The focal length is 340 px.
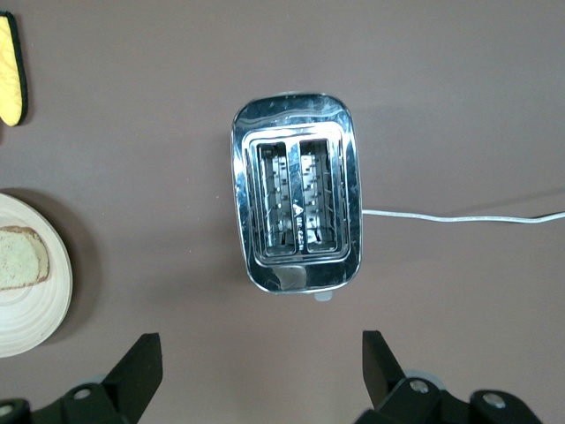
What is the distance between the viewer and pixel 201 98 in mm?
580

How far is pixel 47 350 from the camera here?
647mm

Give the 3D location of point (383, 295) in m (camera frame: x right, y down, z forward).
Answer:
(0.179, 0.148, 0.616)

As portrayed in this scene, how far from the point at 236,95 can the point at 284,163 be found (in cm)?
21.9

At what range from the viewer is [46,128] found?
593 millimetres

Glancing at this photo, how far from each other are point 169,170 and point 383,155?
37.1 centimetres

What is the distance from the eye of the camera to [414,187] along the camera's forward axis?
23.23 inches

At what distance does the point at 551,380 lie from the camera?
62.9cm

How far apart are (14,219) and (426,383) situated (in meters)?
0.705

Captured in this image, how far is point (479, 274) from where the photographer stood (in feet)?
1.991

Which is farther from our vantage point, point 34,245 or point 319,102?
point 34,245

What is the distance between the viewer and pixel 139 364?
0.127 metres

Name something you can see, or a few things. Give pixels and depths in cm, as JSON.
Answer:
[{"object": "plate", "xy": [26, 299], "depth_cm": 61.9}, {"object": "toaster", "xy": [297, 192], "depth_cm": 42.4}]

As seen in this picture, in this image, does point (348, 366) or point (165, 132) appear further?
point (348, 366)

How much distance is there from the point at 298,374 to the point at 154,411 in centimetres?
29.0

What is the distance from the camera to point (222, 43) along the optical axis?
0.568 meters

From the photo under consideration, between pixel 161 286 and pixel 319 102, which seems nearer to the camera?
pixel 319 102

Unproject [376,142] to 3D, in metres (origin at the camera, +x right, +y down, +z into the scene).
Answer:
(0.157, -0.121, 0.582)
